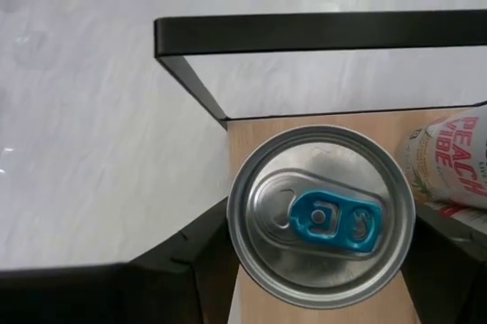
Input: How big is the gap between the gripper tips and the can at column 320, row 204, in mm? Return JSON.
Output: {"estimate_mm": 24}
